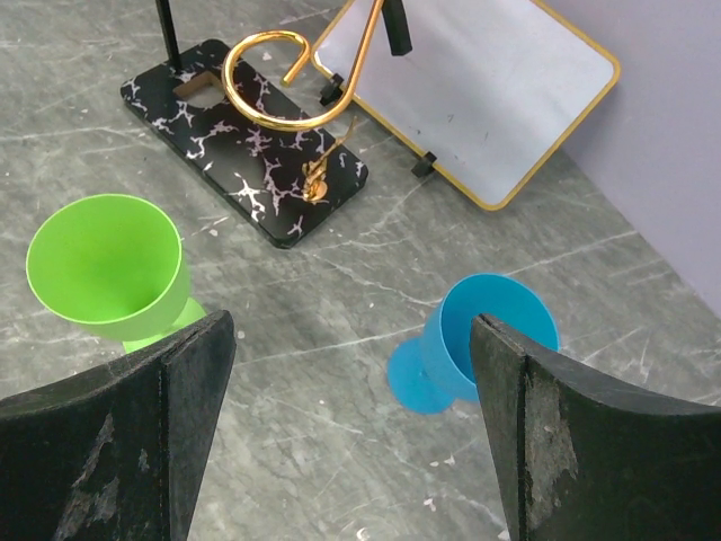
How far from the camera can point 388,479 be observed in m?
0.391

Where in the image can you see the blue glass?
[509, 302]

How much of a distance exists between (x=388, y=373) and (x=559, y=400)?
0.351 metres

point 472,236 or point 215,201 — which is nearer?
point 215,201

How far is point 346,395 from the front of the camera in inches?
16.28

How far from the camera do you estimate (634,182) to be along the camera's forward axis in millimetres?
541

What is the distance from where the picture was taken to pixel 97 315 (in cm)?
30.3

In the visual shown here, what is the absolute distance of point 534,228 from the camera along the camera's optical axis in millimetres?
536

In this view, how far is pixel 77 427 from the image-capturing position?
0.215 feet

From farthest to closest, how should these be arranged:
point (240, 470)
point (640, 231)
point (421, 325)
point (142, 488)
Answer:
point (640, 231)
point (421, 325)
point (240, 470)
point (142, 488)

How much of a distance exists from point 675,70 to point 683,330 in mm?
292

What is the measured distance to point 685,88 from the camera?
45.0 cm

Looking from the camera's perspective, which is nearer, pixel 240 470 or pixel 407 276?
pixel 240 470

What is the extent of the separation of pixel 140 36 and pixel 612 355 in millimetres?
669

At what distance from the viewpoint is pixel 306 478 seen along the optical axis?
0.378 m

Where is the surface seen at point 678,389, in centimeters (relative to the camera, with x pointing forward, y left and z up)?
(48.7, -34.4, -13.6)

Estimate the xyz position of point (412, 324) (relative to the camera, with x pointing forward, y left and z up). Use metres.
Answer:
(0.455, -0.045, -0.058)

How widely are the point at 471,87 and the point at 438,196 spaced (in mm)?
128
